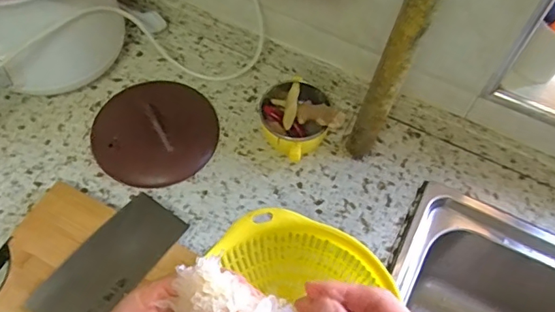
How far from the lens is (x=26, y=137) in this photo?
0.682m

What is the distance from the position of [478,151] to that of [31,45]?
593mm

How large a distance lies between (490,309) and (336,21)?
521 millimetres

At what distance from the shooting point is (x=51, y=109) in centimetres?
70.4

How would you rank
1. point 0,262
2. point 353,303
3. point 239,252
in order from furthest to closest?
point 0,262, point 239,252, point 353,303

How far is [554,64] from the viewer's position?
0.598 metres

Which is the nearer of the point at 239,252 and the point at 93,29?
the point at 239,252

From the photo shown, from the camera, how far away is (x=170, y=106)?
704mm

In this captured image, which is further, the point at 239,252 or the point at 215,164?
the point at 215,164

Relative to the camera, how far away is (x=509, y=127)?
0.653 m

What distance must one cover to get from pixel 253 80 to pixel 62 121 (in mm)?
276

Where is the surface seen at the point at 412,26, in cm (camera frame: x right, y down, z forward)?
(12.7, -12.1, 46.8)

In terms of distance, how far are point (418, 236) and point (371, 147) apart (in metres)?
0.135

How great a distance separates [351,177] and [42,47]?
424 mm

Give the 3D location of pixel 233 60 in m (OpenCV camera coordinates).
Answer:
(-0.067, -0.146, 0.767)

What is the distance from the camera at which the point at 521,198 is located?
26.31 inches

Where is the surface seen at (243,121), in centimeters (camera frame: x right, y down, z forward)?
(-4.8, -4.9, 71.2)

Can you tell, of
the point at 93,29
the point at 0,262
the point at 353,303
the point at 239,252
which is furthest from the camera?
the point at 93,29

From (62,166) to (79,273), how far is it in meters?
0.160

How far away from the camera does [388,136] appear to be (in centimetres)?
70.7

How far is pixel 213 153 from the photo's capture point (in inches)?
26.94

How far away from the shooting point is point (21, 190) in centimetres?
64.3
